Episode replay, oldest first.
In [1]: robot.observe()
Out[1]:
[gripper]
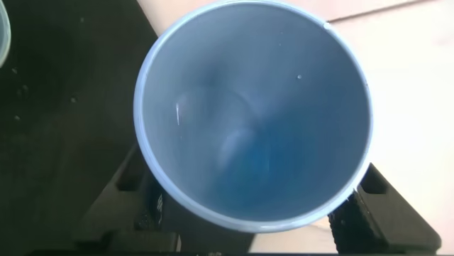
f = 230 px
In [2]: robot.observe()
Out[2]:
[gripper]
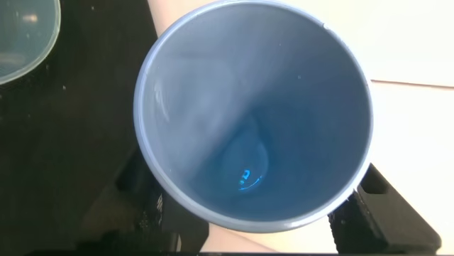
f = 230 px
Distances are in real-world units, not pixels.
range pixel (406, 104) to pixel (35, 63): 30 cm
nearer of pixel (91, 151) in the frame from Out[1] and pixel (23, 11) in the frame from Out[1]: pixel (23, 11) in the frame from Out[1]
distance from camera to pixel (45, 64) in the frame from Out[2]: 19 cm
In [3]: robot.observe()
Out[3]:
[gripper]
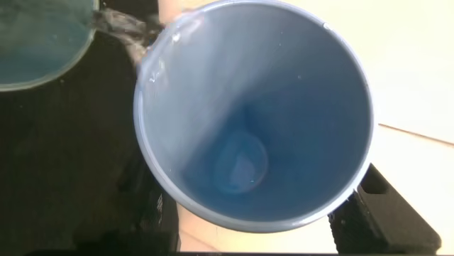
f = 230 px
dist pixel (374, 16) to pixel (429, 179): 19 cm
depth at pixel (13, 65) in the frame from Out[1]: 18 cm
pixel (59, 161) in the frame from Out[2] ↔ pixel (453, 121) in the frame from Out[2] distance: 38 cm
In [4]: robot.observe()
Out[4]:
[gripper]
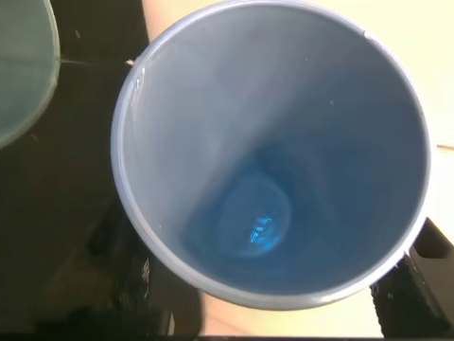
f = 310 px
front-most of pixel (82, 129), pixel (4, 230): pixel (4, 230)
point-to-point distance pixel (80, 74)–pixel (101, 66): 2 cm
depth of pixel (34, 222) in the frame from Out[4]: 22 cm
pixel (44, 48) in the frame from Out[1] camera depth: 20 cm
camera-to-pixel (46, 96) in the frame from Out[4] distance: 11 cm
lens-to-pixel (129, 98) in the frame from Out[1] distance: 27 cm
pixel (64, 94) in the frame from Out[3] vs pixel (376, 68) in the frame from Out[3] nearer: pixel (64, 94) in the frame from Out[3]
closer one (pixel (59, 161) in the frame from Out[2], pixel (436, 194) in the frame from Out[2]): pixel (59, 161) in the frame from Out[2]
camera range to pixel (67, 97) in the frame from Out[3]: 20 cm
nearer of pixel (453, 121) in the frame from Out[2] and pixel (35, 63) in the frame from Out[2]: pixel (35, 63) in the frame from Out[2]
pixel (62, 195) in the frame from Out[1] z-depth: 21 cm
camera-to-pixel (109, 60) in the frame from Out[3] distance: 23 cm
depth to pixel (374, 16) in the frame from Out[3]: 25 cm
